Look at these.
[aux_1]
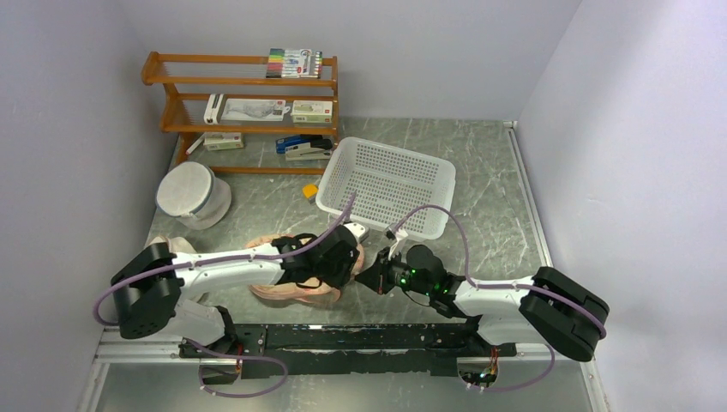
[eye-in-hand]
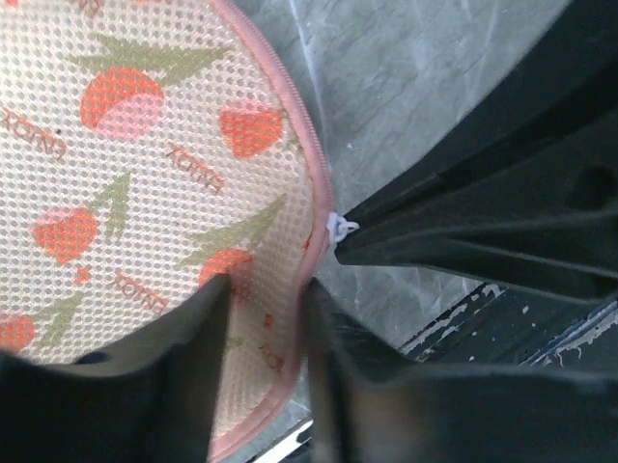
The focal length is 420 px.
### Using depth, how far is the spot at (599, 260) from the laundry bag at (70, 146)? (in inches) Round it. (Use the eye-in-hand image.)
6

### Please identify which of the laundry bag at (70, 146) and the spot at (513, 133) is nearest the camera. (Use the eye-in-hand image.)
spot at (513, 133)

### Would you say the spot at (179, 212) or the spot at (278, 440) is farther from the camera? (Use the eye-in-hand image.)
spot at (278, 440)

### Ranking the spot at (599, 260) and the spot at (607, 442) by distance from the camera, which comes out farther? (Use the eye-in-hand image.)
spot at (599, 260)

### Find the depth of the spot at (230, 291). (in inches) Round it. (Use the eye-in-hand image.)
6

